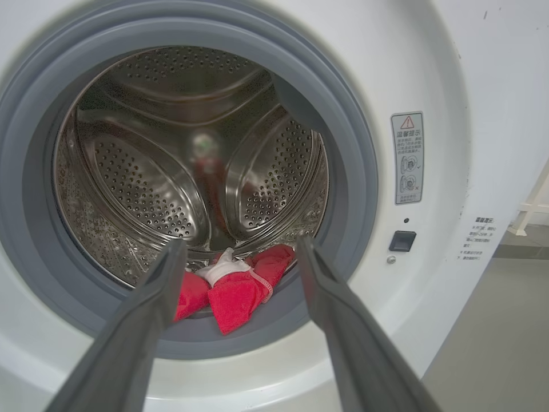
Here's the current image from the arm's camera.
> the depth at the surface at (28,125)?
187 millimeters
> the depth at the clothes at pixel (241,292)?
337 millimeters
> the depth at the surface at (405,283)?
315 millimeters
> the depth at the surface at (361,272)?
304 millimeters
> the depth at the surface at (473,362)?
782 millimeters
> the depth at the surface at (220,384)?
337 millimeters
